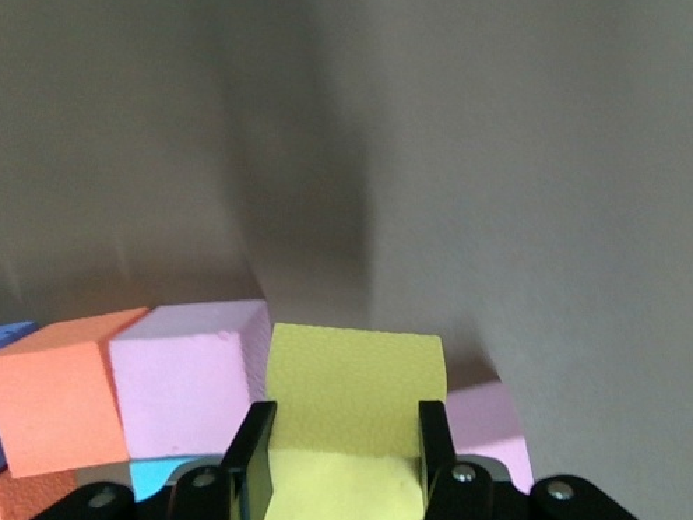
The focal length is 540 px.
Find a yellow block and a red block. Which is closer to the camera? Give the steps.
Yellow block: pixel (347, 389), depth ≈ 16.1 cm
Red block: pixel (49, 382), depth ≈ 25.7 cm
Compare the depths: 16.1 < 25.7
Closer to the camera: yellow block
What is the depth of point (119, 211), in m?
0.305
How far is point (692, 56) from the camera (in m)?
0.286
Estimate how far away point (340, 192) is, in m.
0.300
